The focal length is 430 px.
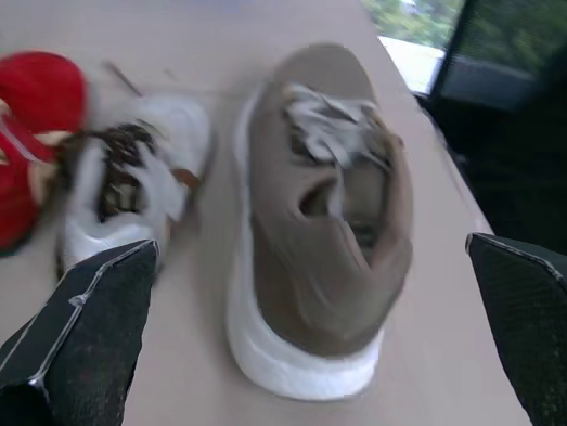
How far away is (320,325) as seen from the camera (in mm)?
171

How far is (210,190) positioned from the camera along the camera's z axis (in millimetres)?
262

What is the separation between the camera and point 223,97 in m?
0.315

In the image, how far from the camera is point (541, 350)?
7.5cm

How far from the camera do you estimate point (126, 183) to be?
20.6cm

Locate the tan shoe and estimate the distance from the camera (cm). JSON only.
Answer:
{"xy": [318, 160], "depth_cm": 20.4}

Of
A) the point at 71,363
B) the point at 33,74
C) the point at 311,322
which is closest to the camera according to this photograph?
the point at 71,363

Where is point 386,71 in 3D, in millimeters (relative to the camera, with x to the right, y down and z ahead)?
(103, -143, 425)

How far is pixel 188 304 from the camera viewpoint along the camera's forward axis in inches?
8.58

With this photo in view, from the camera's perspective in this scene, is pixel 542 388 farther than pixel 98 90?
No

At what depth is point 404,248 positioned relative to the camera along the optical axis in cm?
17.8

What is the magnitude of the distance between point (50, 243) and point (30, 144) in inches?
2.07

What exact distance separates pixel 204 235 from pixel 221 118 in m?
0.097

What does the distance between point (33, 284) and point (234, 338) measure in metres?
0.104

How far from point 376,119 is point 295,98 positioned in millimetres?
48

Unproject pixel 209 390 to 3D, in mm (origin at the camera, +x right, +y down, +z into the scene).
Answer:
(-34, 82, 195)

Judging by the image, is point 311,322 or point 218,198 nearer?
point 311,322

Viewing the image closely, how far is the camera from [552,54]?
84.5 centimetres
